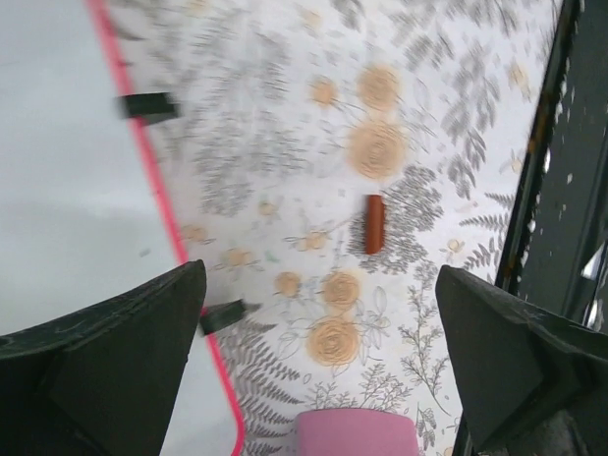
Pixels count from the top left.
I need the small red-brown marker cap near (x=374, y=223) at the board near (x=5, y=161). Do I move it left or right in the picture?

Left

Would the fingertips overshoot the level of the small red-brown marker cap near (x=374, y=223) were the gripper moved 6 centimetres forward along its axis? True or false?

False

